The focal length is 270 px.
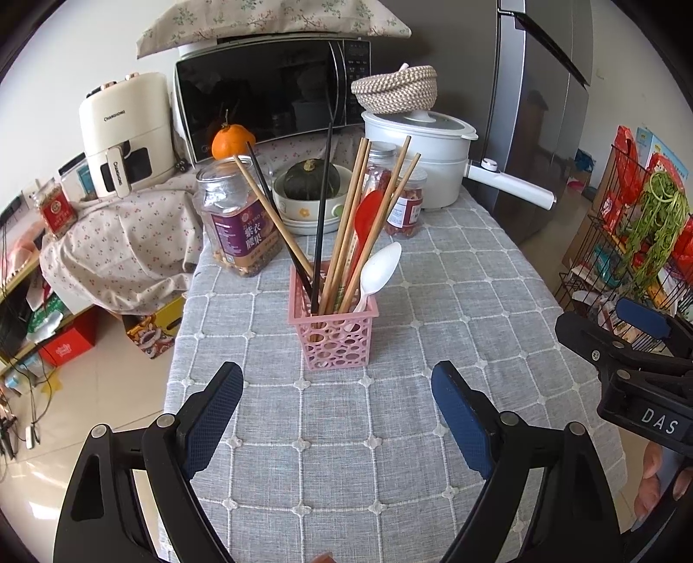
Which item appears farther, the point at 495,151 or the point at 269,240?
the point at 495,151

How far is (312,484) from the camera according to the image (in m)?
0.207

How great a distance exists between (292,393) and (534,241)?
4.227 feet

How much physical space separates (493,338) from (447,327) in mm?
70

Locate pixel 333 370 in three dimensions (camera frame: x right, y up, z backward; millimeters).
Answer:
(-6, -89, -296)

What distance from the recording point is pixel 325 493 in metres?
0.201

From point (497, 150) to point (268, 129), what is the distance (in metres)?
0.551

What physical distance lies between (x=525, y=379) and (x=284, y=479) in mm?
305

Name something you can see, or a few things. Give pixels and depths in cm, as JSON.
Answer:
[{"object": "pink perforated utensil basket", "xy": [332, 332], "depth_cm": 24.1}, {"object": "grey checked tablecloth", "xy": [433, 312], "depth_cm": 34.9}, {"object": "white spoon", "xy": [378, 271], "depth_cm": 22.4}, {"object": "microwave", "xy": [269, 91], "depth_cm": 44.1}, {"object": "squash", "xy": [310, 191], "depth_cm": 41.5}, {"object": "large jar", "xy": [241, 225], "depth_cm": 33.1}]

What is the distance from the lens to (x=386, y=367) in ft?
0.974

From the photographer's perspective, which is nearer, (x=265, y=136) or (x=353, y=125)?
(x=265, y=136)

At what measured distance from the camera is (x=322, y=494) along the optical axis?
200mm

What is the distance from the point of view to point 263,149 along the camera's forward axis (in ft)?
1.831

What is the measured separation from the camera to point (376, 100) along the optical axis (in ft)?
1.318

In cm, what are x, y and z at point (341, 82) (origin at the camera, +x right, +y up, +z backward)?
(0.7, 49.6, -48.6)

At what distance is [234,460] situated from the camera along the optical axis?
21.9cm

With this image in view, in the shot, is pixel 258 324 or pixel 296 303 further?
pixel 258 324

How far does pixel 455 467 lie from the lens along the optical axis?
0.682 ft
